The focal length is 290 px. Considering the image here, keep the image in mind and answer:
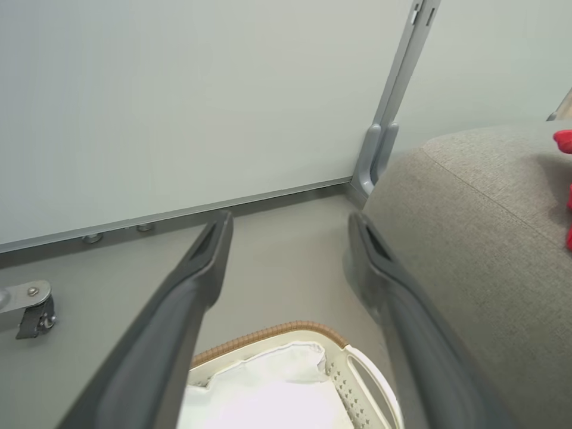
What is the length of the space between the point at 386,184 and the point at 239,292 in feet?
1.13

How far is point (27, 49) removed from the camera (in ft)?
1.12

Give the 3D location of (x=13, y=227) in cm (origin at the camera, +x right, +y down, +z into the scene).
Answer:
(-46.6, 2.4, 47.7)

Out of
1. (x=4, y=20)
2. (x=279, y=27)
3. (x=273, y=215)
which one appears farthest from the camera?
(x=273, y=215)

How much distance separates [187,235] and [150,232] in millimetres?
84

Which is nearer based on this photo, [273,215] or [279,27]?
[279,27]

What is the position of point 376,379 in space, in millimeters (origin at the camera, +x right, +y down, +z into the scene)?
(104, 189, 337)

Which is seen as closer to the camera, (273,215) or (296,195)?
(273,215)

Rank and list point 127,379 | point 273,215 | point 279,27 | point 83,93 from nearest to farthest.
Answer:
point 127,379 < point 83,93 < point 279,27 < point 273,215

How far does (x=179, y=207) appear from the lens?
613 millimetres

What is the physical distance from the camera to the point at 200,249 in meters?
0.09

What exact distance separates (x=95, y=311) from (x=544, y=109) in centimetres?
158.8

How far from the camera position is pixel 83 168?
18.51 inches

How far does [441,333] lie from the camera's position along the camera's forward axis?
0.06 metres

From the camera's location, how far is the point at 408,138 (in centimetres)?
82.8

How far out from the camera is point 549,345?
0.31 metres

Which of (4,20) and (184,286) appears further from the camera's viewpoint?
(4,20)

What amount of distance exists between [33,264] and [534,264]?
0.81 metres

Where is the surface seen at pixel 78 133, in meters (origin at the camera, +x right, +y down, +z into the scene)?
(-0.319, -0.124, 0.432)

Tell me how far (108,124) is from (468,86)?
897 mm

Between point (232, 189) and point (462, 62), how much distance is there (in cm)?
66.9

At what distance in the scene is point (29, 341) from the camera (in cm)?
45.5

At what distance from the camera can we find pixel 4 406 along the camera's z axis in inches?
15.23
